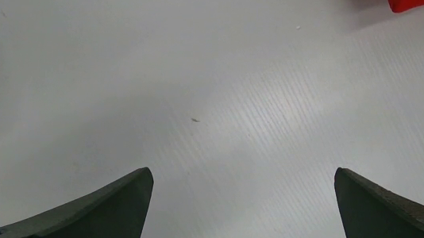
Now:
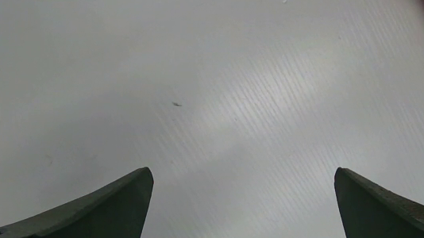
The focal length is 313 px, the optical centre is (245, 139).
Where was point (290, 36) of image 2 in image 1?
[302, 58]
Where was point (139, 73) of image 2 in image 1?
[161, 89]
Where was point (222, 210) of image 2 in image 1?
[233, 220]
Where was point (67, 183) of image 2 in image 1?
[90, 188]
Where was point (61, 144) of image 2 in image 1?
[87, 152]
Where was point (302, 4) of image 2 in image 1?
[314, 29]
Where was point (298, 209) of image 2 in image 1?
[304, 221]
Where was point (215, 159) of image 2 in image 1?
[228, 171]
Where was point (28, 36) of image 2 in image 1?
[64, 52]
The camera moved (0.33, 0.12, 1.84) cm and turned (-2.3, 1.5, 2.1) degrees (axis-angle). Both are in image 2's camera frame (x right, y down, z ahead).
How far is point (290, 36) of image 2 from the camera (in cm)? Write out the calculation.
Same point in image 1: (302, 58)
Lens distortion: small
Corrected for the turn = (302, 58) rotated by (2.3, -1.5, -2.1) degrees = (291, 43)
Disparity in y = 43 - 36 = 7 px, too small to triangulate
Estimated depth ≈ 28.3 cm
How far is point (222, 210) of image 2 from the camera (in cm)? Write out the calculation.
Same point in image 1: (233, 220)
Lens distortion: small
Corrected for the turn = (233, 220) rotated by (2.3, -1.5, -2.1) degrees = (228, 207)
Disparity in x = 228 - 222 = 6 px, too small to triangulate
Estimated depth ≈ 28.4 cm
